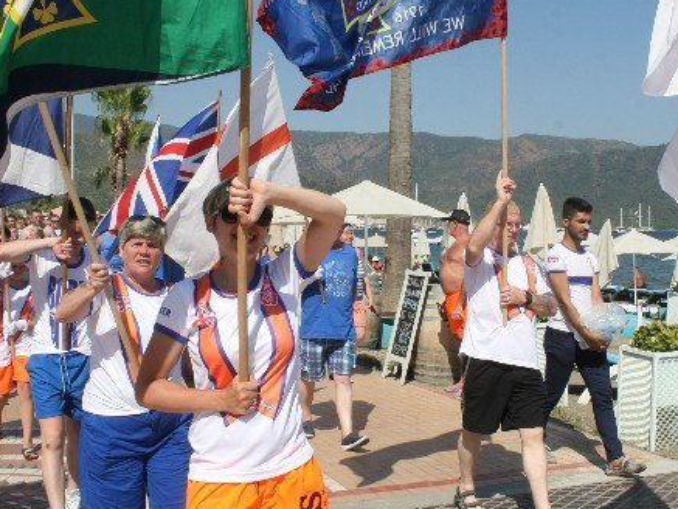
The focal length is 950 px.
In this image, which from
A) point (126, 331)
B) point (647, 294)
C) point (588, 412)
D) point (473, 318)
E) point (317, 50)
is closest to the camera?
point (126, 331)

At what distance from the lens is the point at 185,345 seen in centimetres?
348

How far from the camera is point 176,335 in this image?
346 cm

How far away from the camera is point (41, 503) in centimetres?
686

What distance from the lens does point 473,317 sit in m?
6.42

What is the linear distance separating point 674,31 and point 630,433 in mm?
5236

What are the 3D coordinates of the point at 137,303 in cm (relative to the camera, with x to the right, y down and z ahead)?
(-102, 25, 480)

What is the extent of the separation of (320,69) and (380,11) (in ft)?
2.13

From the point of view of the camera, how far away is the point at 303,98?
534 cm

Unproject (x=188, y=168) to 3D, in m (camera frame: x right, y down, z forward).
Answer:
(-1.00, -0.57, 6.32)

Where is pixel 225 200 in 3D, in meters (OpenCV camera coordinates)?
(-0.40, -0.19, 3.39)

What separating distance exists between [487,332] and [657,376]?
116 inches

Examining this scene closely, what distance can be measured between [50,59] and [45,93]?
12 centimetres

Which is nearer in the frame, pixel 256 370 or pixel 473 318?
pixel 256 370

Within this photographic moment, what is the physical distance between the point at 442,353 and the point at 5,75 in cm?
989

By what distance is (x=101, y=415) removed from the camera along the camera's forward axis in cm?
469

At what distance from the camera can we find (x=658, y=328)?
352 inches

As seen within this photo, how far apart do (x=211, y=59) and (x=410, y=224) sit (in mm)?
11966

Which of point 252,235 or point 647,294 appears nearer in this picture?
point 252,235

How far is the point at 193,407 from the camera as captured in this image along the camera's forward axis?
3375 mm

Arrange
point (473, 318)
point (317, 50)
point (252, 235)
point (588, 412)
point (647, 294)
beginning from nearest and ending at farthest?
point (252, 235) < point (317, 50) < point (473, 318) < point (588, 412) < point (647, 294)

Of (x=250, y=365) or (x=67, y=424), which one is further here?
(x=67, y=424)

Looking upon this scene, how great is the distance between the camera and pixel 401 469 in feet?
25.6
